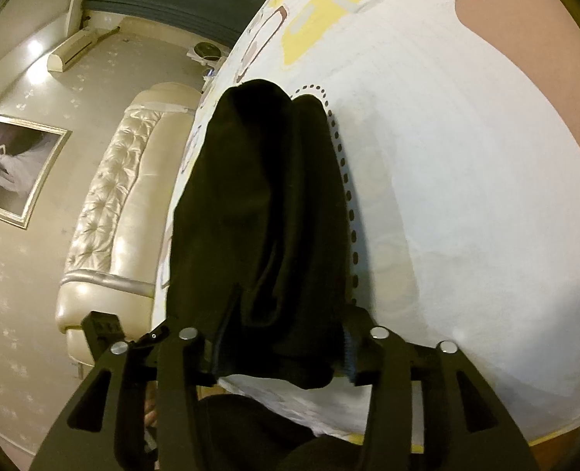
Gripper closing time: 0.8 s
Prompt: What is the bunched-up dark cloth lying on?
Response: The pale bed sheet

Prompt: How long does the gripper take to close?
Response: 0.8 s

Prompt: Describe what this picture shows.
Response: A tilted view of a bedroom shows a black gripper near a bunched-up dark cloth on a bed with a pale sheet, with a cream tufted headboard and a wall to the left.

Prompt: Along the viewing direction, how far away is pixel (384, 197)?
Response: approx. 0.106 m

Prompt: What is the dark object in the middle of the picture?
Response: A piece of black fabric

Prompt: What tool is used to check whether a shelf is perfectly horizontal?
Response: A spirit level

